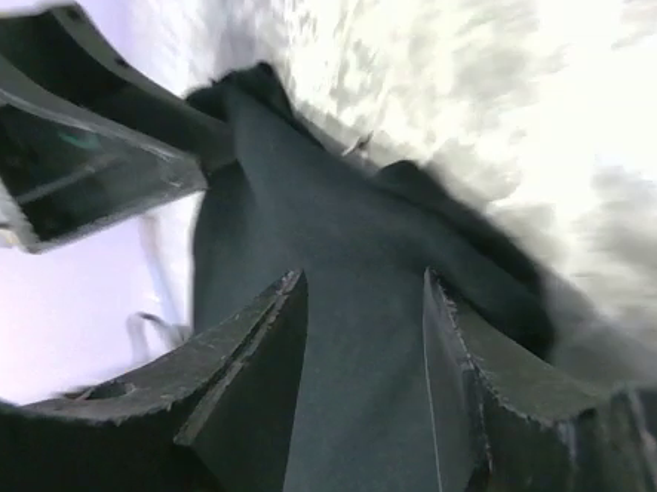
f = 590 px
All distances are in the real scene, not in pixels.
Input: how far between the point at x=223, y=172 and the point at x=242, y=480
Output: 21.2 centimetres.
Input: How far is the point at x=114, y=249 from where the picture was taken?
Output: 84.9 centimetres.
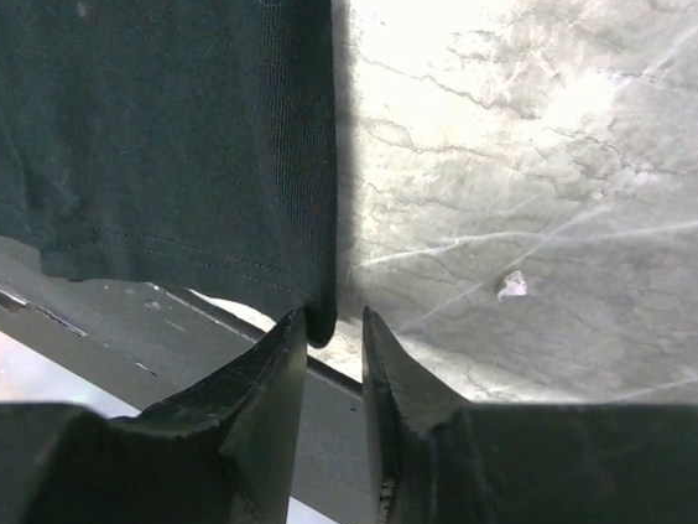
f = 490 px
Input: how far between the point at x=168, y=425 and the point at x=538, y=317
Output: 9.9 centimetres.
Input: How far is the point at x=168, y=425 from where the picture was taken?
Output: 6.3 centimetres.
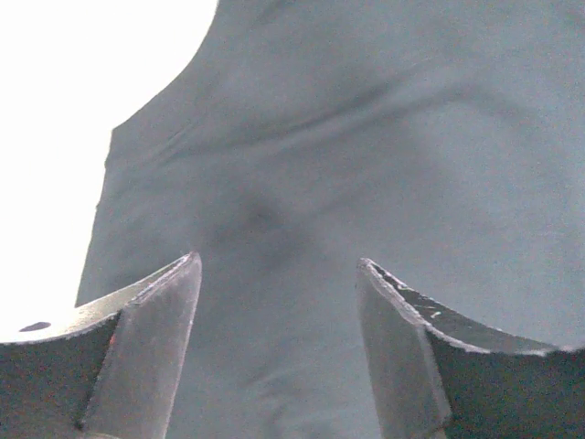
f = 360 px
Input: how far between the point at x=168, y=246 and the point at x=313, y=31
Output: 18.1 centimetres.
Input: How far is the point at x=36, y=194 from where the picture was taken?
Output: 22.5 centimetres.
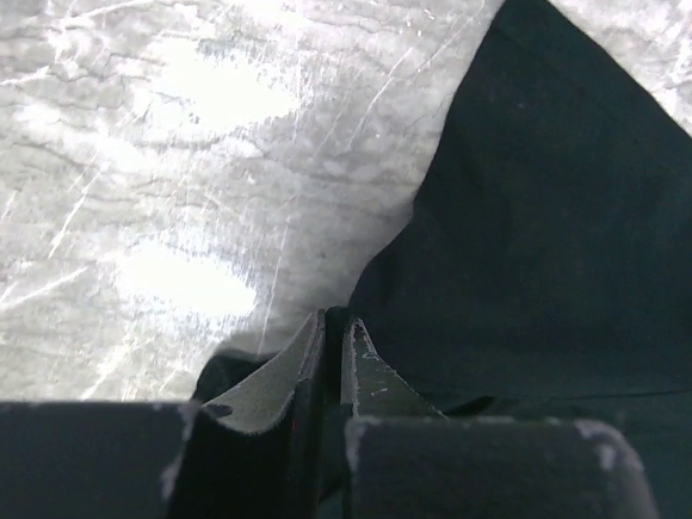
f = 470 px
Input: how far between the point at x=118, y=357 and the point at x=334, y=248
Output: 11.3 centimetres.
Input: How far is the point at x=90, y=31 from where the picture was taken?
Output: 18.3 centimetres.
